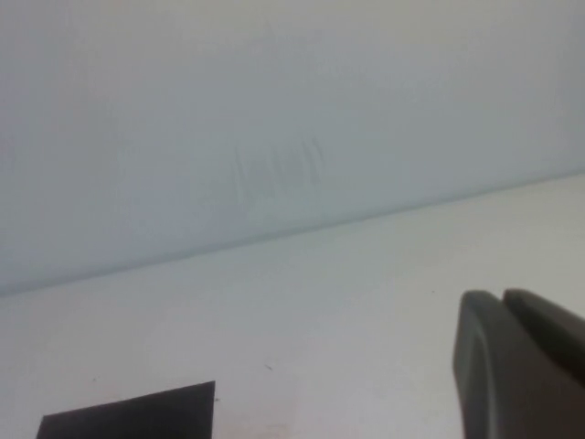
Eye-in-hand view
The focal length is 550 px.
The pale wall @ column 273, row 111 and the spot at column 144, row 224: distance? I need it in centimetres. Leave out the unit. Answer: 25.9
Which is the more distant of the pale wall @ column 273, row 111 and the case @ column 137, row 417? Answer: pale wall
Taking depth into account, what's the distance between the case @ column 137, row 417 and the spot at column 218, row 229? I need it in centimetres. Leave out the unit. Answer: 36.5
